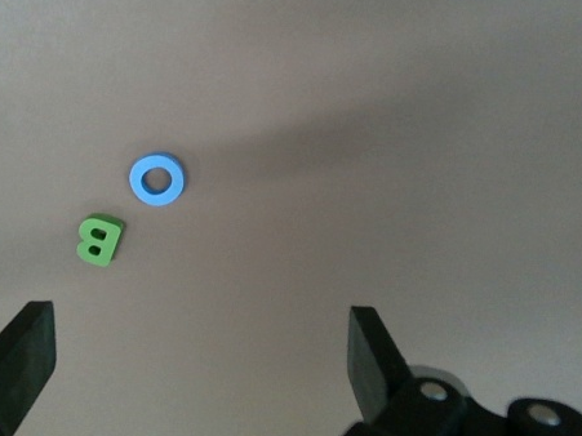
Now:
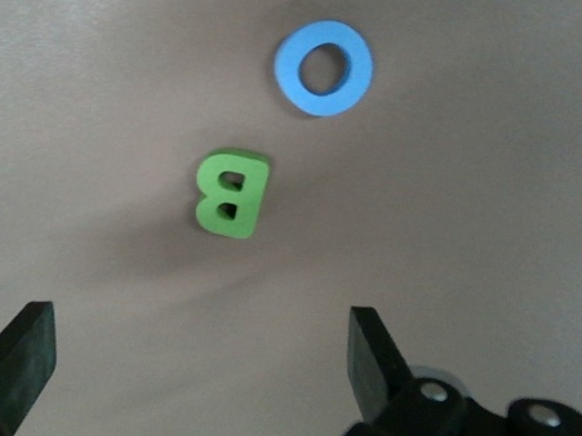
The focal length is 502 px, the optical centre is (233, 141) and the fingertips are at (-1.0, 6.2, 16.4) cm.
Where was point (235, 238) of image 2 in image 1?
[98, 266]
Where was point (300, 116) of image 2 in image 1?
[143, 202]
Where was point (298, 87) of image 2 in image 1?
[140, 188]
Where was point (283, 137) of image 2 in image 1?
[133, 212]
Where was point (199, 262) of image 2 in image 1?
[76, 277]
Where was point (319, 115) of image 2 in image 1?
[151, 204]
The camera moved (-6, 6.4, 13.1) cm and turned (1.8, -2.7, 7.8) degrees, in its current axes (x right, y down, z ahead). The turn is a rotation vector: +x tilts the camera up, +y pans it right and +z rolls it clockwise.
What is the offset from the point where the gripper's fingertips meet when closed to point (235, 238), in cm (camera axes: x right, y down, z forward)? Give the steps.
Same point in image 1: (98, 266)
Lens distortion: small
Corrected for the turn = (98, 266) rotated by (-1.8, 2.7, -7.8) degrees = (141, 297)
Disparity in x = 141 - 235 = -94 px
Pixels from centre = 141 - 233 = -92 px
Depth = (focal length * move right - pixels from centre * move ahead) / disparity = (502 * (-6) - (-92) * 13.1) / (-94) = (-3012 - (-1205.2)) / (-94) = -1806.8 / (-94) = 19.2 cm
Right of the camera = (x - centre x) * depth / focal length = (235 - 233) * 19.2 / 502 = 0.1 cm
Down from the camera = (y - centre y) * depth / focal length = (238 - 141) * 19.2 / 502 = 3.7 cm
From the fingertips = (right, down, depth) - fingertips = (0.1, 3.7, 19.2) - (-1.0, 6.2, 16.4) = (1.1, -2.5, 2.8) cm
Between the fingers? no
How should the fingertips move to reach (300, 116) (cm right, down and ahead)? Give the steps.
Same point in image 1: (143, 202)
Lens distortion: small
Corrected for the turn = (143, 202) rotated by (-1.8, 2.7, -7.8) degrees = (177, 228)
Disparity in x = 177 - 300 = -123 px
Pixels from centre = 177 - 233 = -56 px
Depth = (focal length * move right - pixels from centre * move ahead) / disparity = (502 * (-6) - (-56) * 13.1) / (-123) = (-3012 - (-733.6)) / (-123) = -2278.4 / (-123) = 18.5 cm
Right of the camera = (x - centre x) * depth / focal length = (300 - 233) * 18.5 / 502 = 2.5 cm
Down from the camera = (y - centre y) * depth / focal length = (116 - 141) * 18.5 / 502 = -0.9 cm
From the fingertips = (right, down, depth) - fingertips = (2.5, -0.9, 18.5) - (-1.0, 6.2, 16.4) = (3.5, -7.1, 2.1) cm
Between the fingers? no
